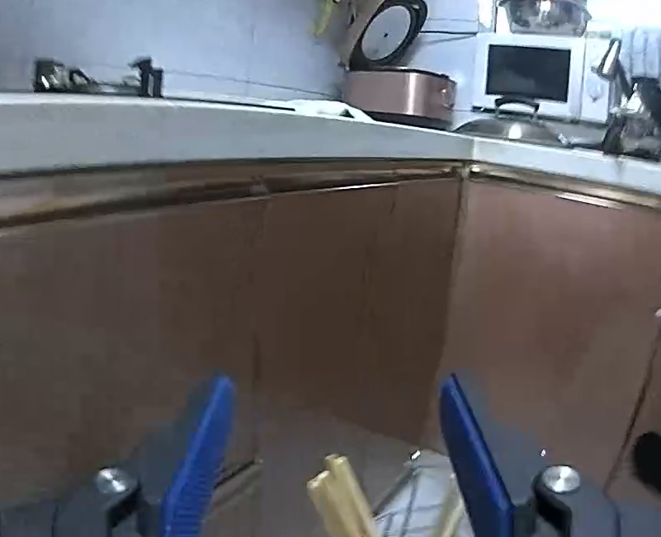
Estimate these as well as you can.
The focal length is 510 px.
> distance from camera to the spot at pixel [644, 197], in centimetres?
78.5
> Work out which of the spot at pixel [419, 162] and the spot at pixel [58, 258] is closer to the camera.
spot at pixel [58, 258]
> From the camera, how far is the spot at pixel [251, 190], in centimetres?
45.6
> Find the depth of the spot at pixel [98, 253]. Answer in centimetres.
33.1
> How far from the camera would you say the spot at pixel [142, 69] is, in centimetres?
56.3
